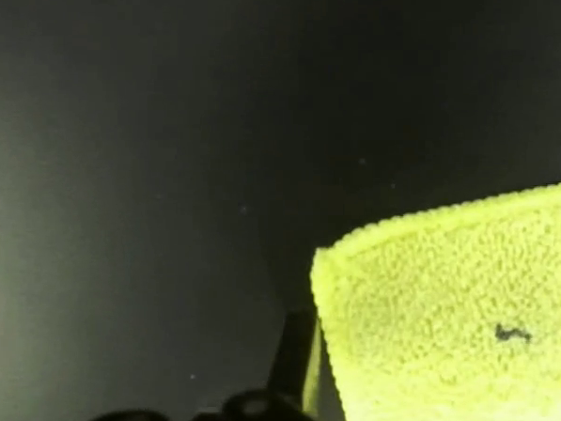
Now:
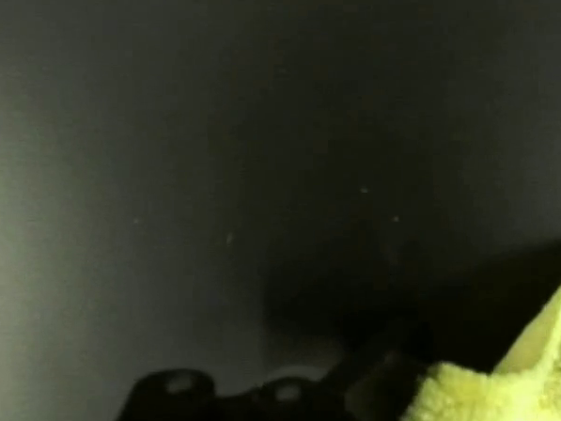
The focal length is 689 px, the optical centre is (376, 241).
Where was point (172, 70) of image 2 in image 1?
[185, 59]
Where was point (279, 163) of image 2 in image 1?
[284, 139]
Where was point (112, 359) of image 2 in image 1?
[143, 321]
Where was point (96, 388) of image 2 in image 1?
[130, 348]
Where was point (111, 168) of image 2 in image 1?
[135, 150]
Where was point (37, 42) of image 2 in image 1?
[64, 39]
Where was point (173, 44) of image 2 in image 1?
[184, 35]
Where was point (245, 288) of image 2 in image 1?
[259, 254]
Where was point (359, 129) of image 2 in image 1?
[355, 105]
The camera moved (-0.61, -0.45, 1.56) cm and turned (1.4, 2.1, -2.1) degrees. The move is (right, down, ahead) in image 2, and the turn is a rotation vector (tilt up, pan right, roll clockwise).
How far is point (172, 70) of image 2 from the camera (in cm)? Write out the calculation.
Match in image 1: (185, 59)
Lens distortion: small
Without the rotation = (185, 59) rotated by (-1.4, -2.1, 2.1) degrees = (165, 68)
Parallax in x = 165 - 172 = -7 px, too small to triangulate
Estimated depth ~ 14.2 cm
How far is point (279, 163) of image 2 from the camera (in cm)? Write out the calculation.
Match in image 1: (284, 139)
Lens distortion: small
Without the rotation = (284, 139) rotated by (-1.4, -2.1, 2.1) degrees = (262, 152)
Parallax in x = 262 - 279 = -17 px
Pixels from centre = 262 - 376 = -114 px
Depth = (focal length * move right - pixels from centre * move ahead) / parallax = (689 * (-0.61) - (-114) * 1.56) / (-17) = (-420.29 - (-177.84)) / (-17) = -242.45 / (-17) = 14.3 cm
